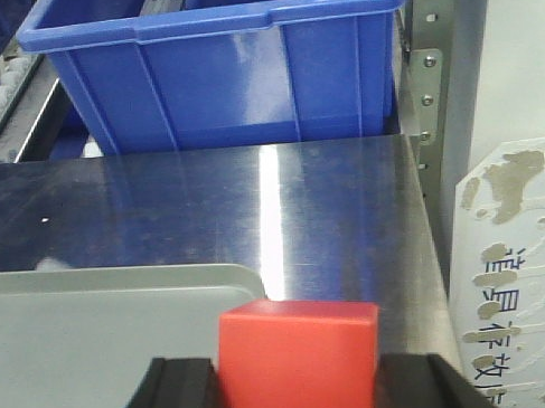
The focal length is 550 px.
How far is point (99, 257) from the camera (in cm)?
47.8
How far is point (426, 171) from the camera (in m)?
0.779
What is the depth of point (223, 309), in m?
0.408
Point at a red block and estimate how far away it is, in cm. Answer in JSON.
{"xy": [297, 360], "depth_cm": 11.0}
